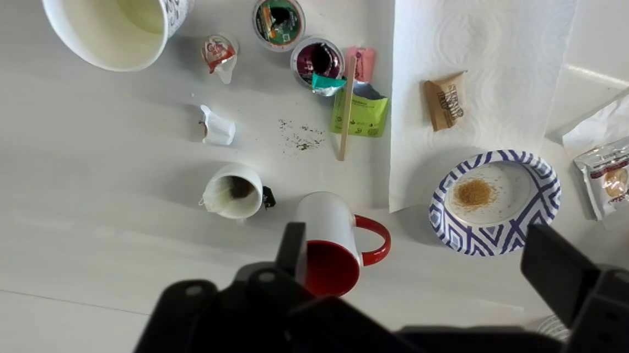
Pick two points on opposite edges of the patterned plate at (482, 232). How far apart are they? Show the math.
Real span ≈ 14.7 cm
Edges: (445, 243), (543, 160)
Apparent span = √((543 - 445)² + (243 - 160)²) = 128 px
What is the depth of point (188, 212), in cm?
53.4
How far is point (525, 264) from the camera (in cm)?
16.1
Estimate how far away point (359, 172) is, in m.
0.498
